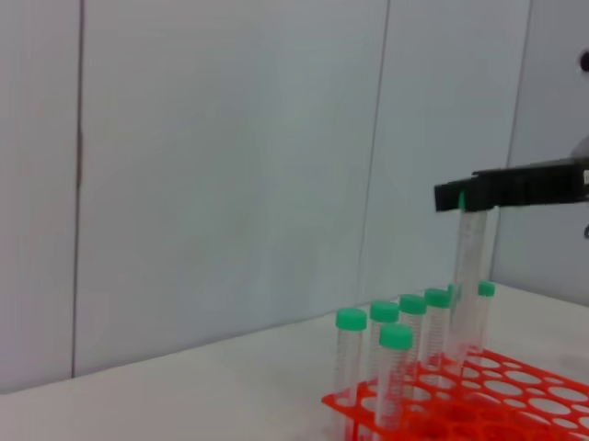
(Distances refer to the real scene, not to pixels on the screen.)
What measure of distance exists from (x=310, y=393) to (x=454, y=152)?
50.4 cm

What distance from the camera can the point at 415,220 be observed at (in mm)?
839

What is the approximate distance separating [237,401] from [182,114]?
0.271m

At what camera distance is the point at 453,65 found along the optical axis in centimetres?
82.6

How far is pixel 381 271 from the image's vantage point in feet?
2.642

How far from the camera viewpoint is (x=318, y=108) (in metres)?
0.658

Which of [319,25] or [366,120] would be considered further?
[366,120]

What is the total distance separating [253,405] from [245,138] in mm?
271

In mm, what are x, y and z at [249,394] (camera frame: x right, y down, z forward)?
(-35, 154, 505)

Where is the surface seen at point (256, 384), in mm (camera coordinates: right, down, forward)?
(-30, 151, 524)

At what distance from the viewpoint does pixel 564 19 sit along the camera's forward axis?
91.9 cm

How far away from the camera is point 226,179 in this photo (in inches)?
23.12

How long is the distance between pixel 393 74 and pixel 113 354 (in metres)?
0.484

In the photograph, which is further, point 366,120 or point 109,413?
point 366,120

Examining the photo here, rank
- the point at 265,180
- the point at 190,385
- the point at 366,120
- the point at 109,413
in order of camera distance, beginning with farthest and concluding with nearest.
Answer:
the point at 366,120 > the point at 265,180 > the point at 190,385 > the point at 109,413

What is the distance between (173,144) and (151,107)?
0.041 meters

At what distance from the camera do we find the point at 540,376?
0.475 meters

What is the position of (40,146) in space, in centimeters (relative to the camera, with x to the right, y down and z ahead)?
(-20.0, -6.2, 45.6)

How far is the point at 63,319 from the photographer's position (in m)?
0.499

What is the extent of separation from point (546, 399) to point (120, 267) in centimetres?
37.7

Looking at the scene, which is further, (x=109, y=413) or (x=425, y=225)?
(x=425, y=225)

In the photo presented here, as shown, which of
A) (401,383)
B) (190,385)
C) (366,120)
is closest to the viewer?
(401,383)

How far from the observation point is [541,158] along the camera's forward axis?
3.136ft
